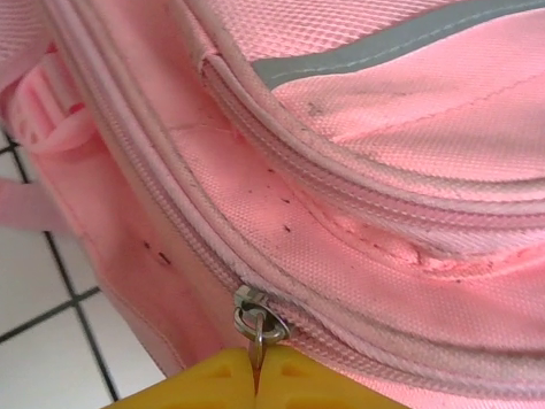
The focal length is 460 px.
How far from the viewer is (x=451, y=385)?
0.294ft

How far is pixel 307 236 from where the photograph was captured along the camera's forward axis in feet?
0.317

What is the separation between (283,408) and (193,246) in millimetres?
40

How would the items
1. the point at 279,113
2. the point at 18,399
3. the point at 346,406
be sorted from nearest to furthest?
the point at 346,406 → the point at 279,113 → the point at 18,399

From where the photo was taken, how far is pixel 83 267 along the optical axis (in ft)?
0.765

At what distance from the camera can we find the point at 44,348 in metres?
0.219

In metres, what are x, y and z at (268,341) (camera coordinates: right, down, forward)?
(-0.001, 0.026, 0.088)

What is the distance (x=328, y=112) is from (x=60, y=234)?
19.4 centimetres

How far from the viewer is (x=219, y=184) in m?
0.097

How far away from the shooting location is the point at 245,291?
0.297 feet

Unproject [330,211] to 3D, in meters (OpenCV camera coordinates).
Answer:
(0.012, 0.002, 0.097)

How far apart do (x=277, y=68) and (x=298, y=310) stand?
0.166ft

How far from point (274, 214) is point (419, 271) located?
3.3 centimetres

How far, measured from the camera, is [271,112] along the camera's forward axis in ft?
0.303

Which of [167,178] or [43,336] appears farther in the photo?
[43,336]

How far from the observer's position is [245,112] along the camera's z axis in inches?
3.77

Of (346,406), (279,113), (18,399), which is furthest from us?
(18,399)

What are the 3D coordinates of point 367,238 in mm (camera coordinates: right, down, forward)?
(20, 7, 97)

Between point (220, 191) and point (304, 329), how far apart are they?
0.033m

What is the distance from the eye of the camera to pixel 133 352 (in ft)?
0.724

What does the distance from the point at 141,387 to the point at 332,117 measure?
0.178 meters

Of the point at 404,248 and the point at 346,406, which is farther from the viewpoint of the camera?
the point at 404,248
